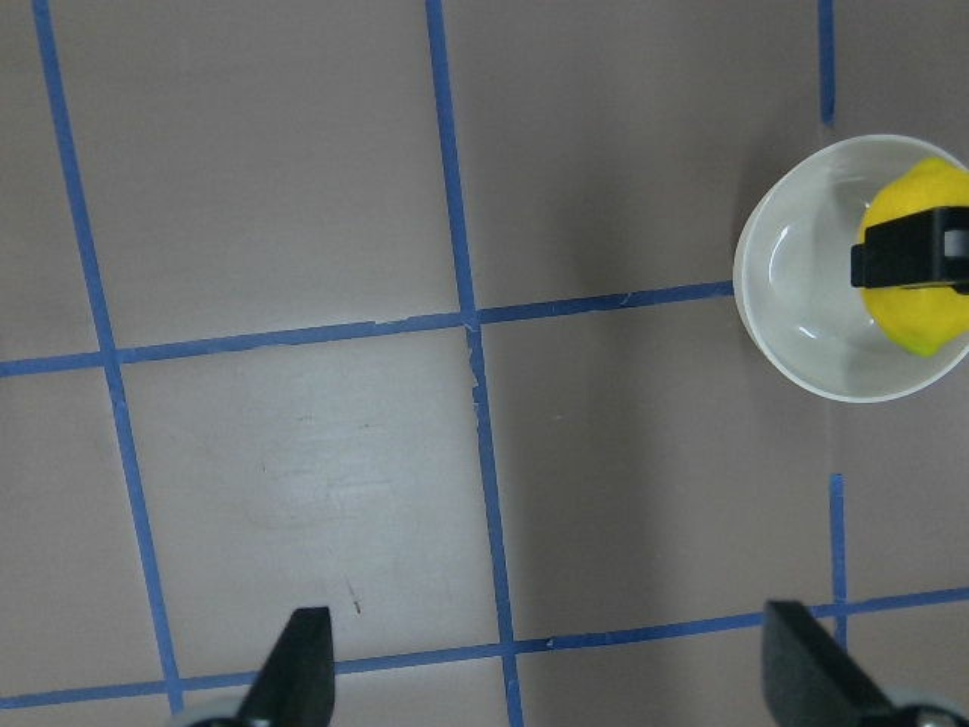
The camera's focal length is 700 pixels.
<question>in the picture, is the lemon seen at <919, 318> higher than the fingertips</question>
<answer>yes</answer>
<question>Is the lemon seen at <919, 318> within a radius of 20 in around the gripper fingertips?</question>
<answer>yes</answer>
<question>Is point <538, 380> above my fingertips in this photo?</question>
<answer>yes</answer>
